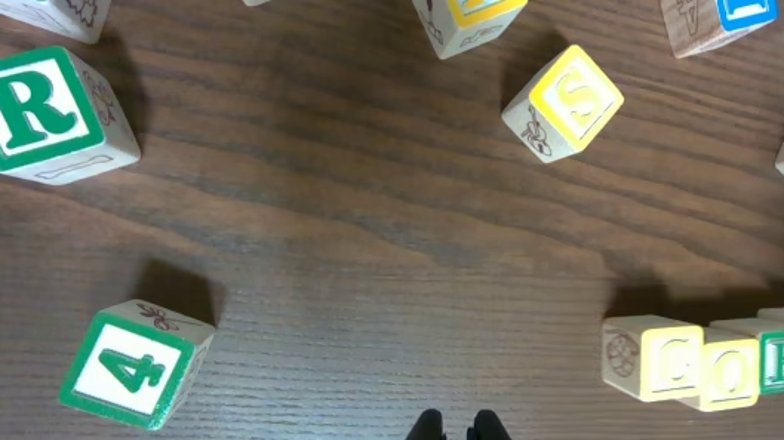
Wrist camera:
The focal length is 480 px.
the yellow-faced cube at (566, 102) aperture needed = 3.9 centimetres
